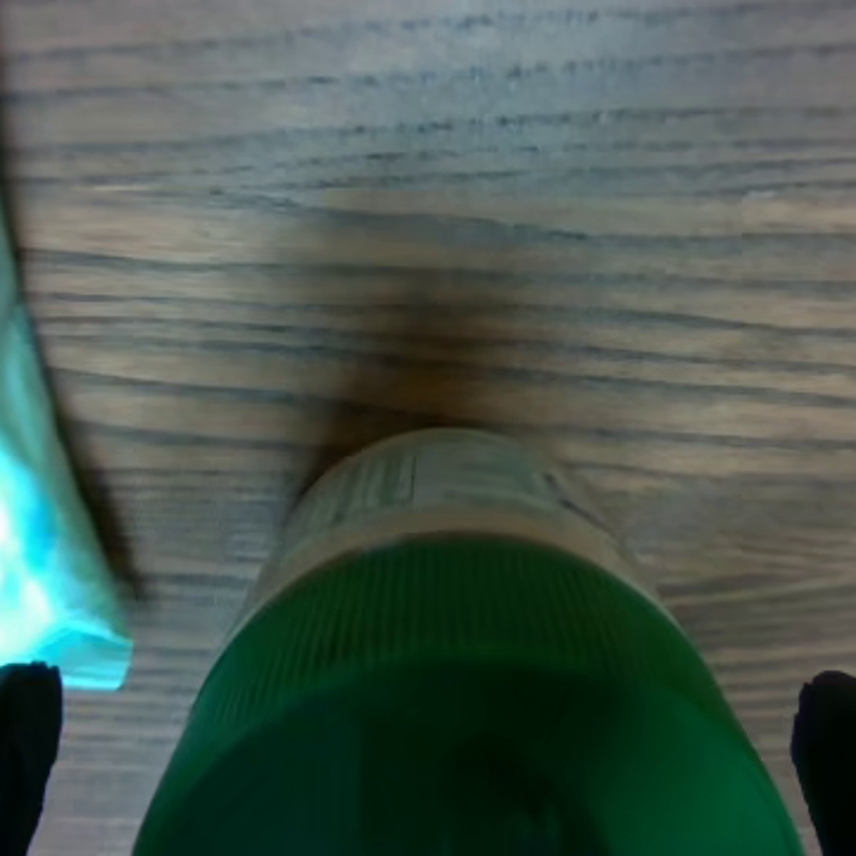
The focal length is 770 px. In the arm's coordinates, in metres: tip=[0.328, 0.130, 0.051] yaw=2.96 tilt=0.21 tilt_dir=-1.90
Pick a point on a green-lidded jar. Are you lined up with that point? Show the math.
Green-lidded jar: at (462, 702)
Spot straight below the gripper: (422, 537)
Offset right in the picture ≈ 0.002 m
Offset up in the picture ≈ 0.018 m (measured in the arm's xy plane; from this camera angle, the point appears below the landing spot)
Picture right, in the arm's axes = (cos(yaw), sin(yaw)) = (cos(2.96), sin(2.96)) = (-0.984, 0.181)
Picture up, in the arm's axes = (-sin(yaw), cos(yaw)) = (-0.181, -0.984)
Move = offset right · picture right + offset up · picture up = 0.002 · (-0.984, 0.181) + 0.018 · (-0.181, -0.984) = (-0.005, -0.017) m
Goal = tip + move = (0.328, 0.130) + (-0.005, -0.017) = (0.323, 0.113) m
Distance to move = √((-0.005)² + (-0.017)²) = 0.018 m
Lined up (within 0.02 m)? 0.018 < 0.02, so yes
